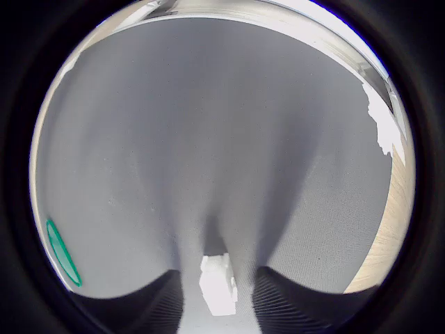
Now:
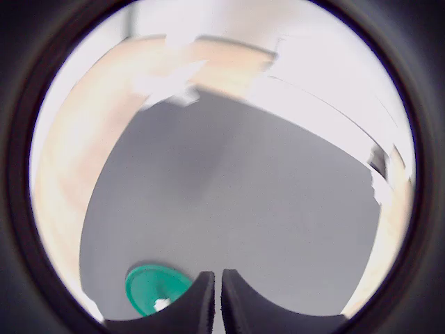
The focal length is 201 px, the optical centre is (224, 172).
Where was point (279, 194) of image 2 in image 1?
[91, 121]
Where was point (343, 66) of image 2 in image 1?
out of view
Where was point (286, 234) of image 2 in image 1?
[95, 190]
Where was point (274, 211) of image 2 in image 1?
[82, 151]
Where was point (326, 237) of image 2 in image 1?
[177, 216]
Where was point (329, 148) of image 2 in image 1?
[215, 22]
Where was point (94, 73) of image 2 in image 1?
out of view
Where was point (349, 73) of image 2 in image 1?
out of view
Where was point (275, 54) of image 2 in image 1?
out of view
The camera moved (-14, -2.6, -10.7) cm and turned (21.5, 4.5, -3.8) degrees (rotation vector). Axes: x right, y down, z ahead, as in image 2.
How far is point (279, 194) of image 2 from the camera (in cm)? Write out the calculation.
In image 1: (91, 121)
Lens distortion: too large to triangulate
Estimated depth ≈ 19.0 cm
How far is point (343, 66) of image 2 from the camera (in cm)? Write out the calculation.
In image 1: out of view, so can't triangulate
Estimated depth ≈ 18.8 cm
